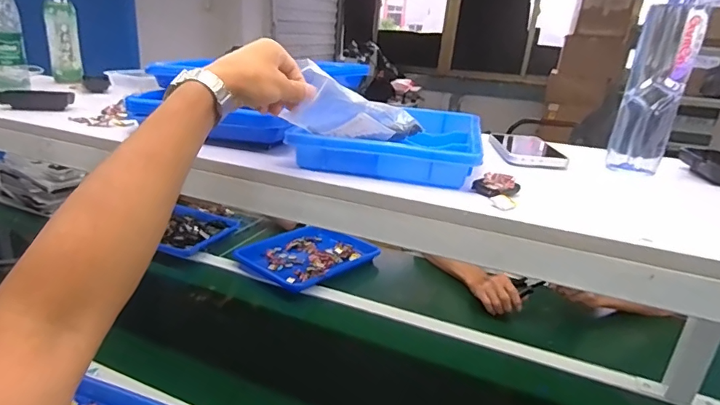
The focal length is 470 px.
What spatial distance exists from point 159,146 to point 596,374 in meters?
0.86

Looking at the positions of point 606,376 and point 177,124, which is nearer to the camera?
point 177,124

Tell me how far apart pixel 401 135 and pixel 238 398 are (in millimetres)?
1034

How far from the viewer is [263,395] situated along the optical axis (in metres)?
1.28

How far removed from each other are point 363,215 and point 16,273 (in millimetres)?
327

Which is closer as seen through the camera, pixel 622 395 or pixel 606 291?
pixel 606 291

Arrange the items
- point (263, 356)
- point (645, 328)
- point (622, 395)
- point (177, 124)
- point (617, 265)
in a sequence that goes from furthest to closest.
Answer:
1. point (263, 356)
2. point (645, 328)
3. point (622, 395)
4. point (617, 265)
5. point (177, 124)

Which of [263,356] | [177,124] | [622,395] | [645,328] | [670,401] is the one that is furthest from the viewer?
[263,356]

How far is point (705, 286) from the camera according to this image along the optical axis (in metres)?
0.41

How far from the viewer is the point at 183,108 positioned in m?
0.38

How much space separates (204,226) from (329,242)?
348 mm

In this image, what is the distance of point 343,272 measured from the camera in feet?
3.72

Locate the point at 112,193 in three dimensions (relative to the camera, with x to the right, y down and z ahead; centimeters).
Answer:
(-18.3, -0.7, 33.2)

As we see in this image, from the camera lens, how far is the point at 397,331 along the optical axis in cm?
123.0

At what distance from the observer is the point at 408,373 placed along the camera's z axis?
4.016 feet

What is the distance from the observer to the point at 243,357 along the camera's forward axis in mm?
1316

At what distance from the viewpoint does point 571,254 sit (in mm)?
445

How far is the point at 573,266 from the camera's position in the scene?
44.6 centimetres

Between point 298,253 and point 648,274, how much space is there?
2.877 ft

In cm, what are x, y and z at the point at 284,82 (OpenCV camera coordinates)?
(-7.5, -11.6, 45.5)

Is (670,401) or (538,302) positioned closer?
(670,401)

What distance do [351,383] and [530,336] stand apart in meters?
0.48

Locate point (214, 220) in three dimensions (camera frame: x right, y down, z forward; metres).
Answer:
(-0.408, 0.050, 1.272)
